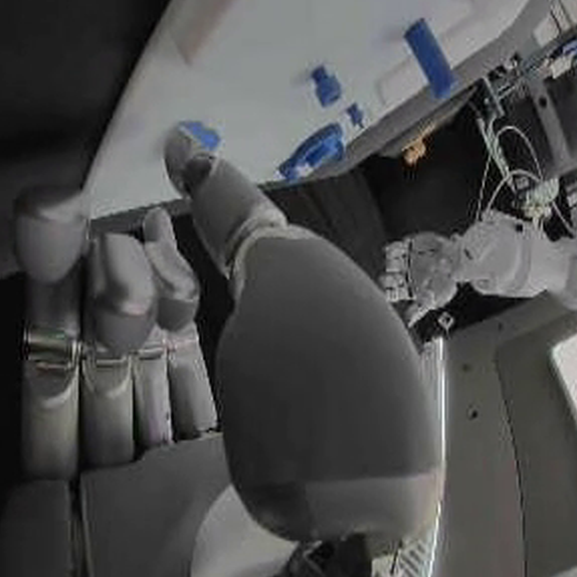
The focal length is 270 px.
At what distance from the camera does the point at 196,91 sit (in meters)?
0.105

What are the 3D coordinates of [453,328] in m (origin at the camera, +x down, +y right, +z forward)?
(0.358, 1.868, 2.815)

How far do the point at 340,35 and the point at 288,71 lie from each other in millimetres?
29

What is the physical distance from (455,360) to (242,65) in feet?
9.817

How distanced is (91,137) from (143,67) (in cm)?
4.3

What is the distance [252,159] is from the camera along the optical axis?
0.229m

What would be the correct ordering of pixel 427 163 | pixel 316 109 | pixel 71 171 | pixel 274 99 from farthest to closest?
pixel 427 163, pixel 316 109, pixel 274 99, pixel 71 171

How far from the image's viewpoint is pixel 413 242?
49.5 cm

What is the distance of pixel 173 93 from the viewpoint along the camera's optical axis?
0.319 ft

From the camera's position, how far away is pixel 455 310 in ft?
9.161

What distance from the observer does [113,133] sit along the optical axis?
0.306ft

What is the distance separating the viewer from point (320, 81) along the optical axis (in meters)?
0.123

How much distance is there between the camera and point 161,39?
0.227ft

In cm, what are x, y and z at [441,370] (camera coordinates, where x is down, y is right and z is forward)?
(64.4, 154.9, 250.9)

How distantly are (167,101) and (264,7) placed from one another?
0.058 meters

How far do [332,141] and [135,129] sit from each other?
0.222 metres

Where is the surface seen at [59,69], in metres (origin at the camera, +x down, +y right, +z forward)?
(-0.060, -0.071, 0.055)

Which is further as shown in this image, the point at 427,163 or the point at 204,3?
the point at 427,163

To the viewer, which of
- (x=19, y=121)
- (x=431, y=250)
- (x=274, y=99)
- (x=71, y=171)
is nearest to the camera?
(x=19, y=121)

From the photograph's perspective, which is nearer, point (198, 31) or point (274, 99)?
point (198, 31)

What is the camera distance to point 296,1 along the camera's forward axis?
0.071m

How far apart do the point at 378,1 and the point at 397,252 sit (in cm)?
44.6

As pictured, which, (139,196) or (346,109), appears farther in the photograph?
(346,109)
